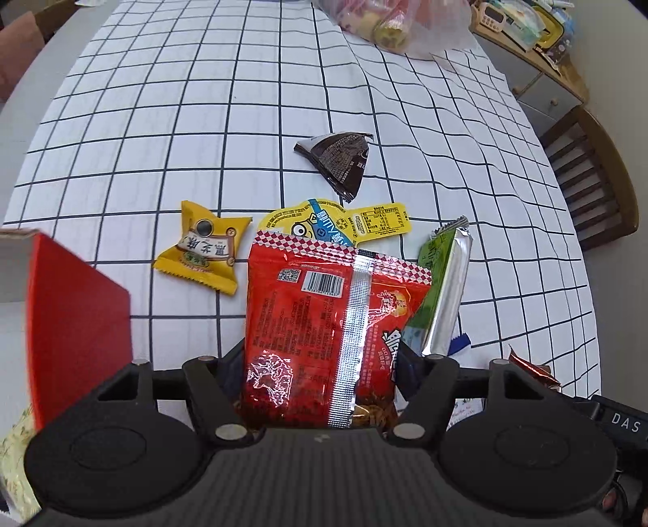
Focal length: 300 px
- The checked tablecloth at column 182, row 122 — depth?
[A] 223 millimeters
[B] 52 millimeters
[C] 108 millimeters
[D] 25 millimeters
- [A]
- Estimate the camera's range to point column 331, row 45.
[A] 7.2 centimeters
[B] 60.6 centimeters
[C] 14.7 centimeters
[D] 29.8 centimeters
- [D]
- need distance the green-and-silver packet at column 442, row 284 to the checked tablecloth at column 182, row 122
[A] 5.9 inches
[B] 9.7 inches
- [B]
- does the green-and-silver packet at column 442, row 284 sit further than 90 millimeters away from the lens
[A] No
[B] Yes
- [B]
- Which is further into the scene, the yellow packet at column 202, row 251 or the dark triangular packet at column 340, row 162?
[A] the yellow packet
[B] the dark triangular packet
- [B]
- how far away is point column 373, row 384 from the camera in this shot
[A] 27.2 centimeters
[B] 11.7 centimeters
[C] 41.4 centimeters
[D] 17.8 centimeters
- [B]
